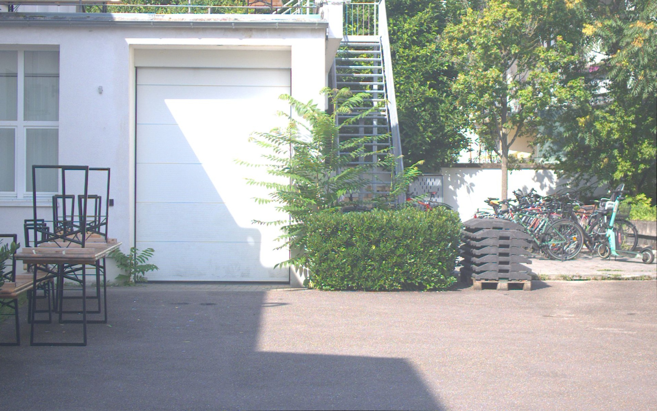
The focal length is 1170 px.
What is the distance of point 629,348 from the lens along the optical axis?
11.0 m

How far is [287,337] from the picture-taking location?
11207mm

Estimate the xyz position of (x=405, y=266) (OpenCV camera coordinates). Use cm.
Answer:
(107, 88, 1584)

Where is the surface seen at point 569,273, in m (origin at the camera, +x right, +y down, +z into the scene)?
(3.75, 1.11, 18.05)

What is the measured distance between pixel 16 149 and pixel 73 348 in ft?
29.2

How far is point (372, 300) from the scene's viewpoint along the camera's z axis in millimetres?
14776

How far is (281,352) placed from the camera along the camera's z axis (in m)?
10.1

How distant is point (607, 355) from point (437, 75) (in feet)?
62.2

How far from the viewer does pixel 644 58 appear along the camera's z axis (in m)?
24.0

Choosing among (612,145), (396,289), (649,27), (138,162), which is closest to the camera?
(396,289)

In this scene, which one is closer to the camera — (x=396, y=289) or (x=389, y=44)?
(x=396, y=289)

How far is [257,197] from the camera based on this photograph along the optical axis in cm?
1849

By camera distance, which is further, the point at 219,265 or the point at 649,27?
the point at 649,27

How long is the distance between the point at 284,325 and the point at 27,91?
786 centimetres

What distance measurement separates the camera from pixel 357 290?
15919 millimetres

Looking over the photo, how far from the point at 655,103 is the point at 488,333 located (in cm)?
1611

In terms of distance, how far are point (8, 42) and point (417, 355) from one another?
1002 cm

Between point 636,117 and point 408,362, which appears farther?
point 636,117

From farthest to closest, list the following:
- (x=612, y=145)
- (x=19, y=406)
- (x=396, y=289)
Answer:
(x=612, y=145) > (x=396, y=289) > (x=19, y=406)

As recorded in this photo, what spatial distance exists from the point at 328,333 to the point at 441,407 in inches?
153

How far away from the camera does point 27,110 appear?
1809 centimetres

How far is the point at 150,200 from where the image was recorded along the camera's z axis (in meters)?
18.4

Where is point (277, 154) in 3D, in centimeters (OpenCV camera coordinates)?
(-76, -73, 1846)
